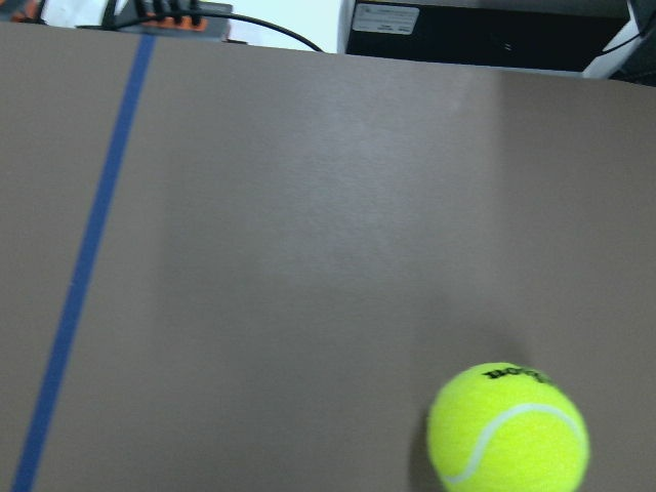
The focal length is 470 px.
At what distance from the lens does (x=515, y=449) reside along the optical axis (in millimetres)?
191

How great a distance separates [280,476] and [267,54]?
0.824 feet

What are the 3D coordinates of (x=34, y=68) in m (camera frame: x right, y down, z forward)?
(-0.184, -0.110, 0.294)

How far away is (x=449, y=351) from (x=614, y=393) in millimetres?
95

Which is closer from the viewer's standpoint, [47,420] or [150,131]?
[47,420]

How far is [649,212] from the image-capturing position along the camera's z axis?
0.970 ft

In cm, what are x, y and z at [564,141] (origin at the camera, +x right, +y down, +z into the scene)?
(15.3, -6.6, 30.6)

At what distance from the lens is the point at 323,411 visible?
0.820 feet

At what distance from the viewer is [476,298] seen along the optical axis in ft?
0.89

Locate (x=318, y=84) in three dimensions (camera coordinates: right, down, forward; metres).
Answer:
(-0.006, -0.103, 0.304)

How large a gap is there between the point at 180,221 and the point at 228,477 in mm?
139

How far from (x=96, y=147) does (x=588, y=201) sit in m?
0.30

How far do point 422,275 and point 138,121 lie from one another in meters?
0.20

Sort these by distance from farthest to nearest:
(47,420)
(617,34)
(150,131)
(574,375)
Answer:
(617,34)
(150,131)
(574,375)
(47,420)

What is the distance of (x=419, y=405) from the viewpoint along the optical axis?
0.25 meters

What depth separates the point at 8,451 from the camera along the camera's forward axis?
0.23 meters

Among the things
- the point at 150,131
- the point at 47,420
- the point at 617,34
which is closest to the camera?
the point at 47,420

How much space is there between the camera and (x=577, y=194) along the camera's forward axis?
0.30 metres

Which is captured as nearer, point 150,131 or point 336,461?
point 336,461

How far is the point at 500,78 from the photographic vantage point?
12.42 inches

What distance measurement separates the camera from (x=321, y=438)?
24.6 centimetres

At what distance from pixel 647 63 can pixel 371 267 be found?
318 mm

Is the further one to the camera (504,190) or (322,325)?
(504,190)
